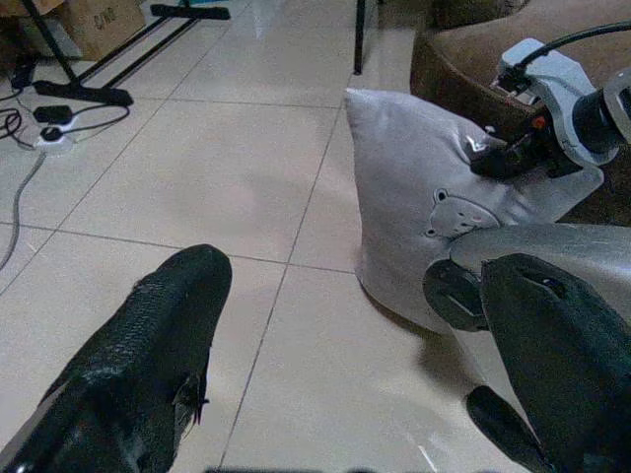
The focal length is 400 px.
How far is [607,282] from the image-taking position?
0.268 meters

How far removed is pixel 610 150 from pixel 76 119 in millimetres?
1303

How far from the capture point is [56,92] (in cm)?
125.0

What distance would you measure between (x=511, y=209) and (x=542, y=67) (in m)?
0.154

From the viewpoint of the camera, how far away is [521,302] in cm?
8.4

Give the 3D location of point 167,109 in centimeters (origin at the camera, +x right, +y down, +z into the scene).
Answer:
(-44.9, -37.2, 116.8)

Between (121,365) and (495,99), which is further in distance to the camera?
(495,99)

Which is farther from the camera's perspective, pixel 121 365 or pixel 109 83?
pixel 109 83

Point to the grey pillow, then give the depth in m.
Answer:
[433,212], 0.478 m

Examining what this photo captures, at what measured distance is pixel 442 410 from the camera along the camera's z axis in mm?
607

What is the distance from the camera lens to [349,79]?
1199mm

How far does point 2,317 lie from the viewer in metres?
0.759

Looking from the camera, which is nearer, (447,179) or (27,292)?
(447,179)

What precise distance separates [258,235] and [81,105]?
80.5cm

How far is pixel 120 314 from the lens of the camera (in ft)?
0.222

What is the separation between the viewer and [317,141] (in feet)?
3.359

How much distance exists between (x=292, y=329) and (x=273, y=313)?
49 millimetres

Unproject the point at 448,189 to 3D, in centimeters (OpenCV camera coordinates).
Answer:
(14.3, -5.4, 45.3)
